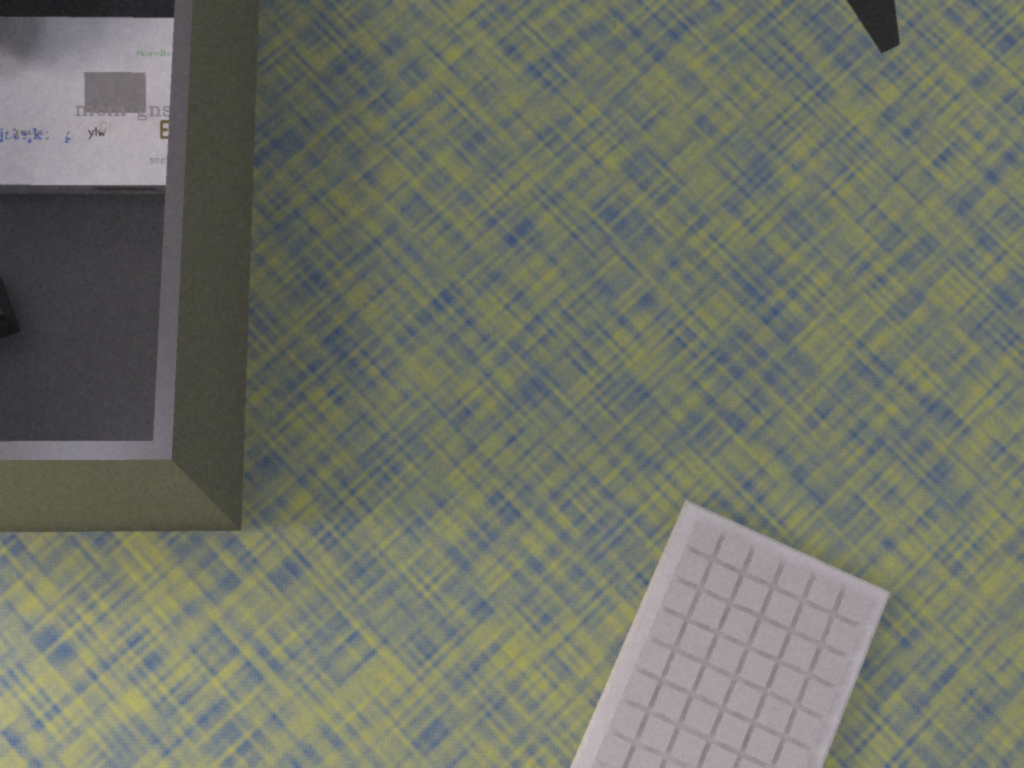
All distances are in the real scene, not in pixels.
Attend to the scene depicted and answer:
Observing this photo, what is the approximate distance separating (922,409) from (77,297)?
52.1 cm

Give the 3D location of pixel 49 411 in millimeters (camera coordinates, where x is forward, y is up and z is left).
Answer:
(887, -16, 276)

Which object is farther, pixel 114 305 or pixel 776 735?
pixel 114 305

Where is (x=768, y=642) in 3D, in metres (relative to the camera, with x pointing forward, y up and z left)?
(0.855, -0.149, -0.148)

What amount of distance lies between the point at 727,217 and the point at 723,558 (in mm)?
218

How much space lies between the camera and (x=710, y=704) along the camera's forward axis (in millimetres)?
849

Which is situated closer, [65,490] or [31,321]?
[65,490]

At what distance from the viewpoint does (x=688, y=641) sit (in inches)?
33.61

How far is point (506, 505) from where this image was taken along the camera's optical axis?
886 millimetres

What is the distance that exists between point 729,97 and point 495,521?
31.4cm

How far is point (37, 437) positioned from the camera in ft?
2.897

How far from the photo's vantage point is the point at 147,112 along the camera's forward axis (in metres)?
0.859

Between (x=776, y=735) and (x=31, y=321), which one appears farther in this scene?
(x=31, y=321)

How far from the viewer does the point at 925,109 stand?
958 mm

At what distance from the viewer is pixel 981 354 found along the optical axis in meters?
0.919

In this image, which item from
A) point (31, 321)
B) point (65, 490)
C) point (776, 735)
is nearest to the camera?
point (65, 490)

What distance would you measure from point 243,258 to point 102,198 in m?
0.107

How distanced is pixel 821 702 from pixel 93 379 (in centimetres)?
46.9

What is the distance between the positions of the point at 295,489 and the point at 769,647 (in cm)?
29.2

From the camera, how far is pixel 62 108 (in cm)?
85.7

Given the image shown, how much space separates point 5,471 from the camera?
68.7cm

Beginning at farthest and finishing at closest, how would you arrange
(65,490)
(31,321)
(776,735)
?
1. (31,321)
2. (776,735)
3. (65,490)

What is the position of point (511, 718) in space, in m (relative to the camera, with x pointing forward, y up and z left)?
(0.856, -0.193, 0.000)
